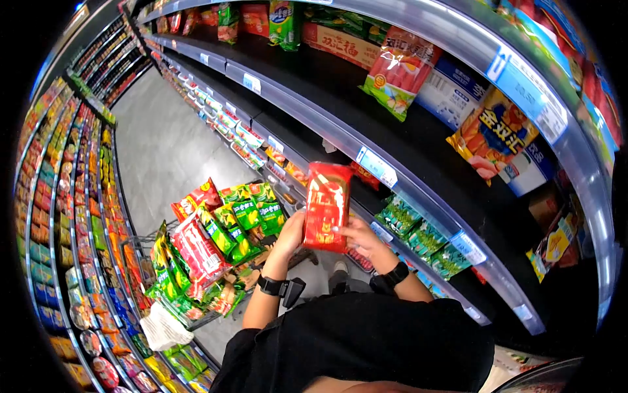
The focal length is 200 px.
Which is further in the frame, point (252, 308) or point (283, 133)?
point (283, 133)

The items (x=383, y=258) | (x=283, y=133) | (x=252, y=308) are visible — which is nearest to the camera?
(x=252, y=308)

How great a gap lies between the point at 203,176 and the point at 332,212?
63.97 inches

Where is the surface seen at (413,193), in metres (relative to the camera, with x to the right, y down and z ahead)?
(0.155, -0.004, 0.316)

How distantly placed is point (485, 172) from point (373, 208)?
14.53 inches

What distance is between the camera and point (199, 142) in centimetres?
179.1

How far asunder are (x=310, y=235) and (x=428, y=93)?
400 millimetres

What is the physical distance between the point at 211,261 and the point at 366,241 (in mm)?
399

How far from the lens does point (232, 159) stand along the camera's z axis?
1628mm

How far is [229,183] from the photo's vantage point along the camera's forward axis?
1.552 m

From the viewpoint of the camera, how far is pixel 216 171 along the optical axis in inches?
63.56

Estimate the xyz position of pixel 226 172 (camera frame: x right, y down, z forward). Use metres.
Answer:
(-0.824, -0.204, 1.609)

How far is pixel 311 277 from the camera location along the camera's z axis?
1.343 metres

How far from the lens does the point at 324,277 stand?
137.3cm

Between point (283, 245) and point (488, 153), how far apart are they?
439 millimetres

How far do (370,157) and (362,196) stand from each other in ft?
1.032

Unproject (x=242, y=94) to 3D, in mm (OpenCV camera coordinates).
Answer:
(-319, -412, 704)

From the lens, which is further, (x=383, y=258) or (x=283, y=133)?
(x=283, y=133)

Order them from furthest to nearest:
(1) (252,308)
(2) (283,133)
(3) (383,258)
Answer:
(2) (283,133) > (3) (383,258) > (1) (252,308)

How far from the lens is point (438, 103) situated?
0.327 m

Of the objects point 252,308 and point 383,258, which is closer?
point 252,308

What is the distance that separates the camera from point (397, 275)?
0.403 meters

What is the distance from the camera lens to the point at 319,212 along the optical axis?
18.00 inches
